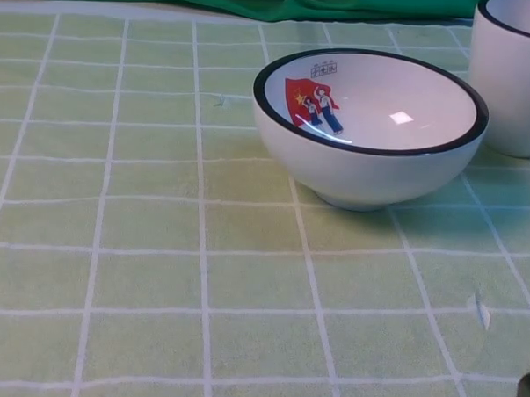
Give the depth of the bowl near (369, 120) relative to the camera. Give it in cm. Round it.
About 43 centimetres
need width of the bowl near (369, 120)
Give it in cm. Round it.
About 10 centimetres
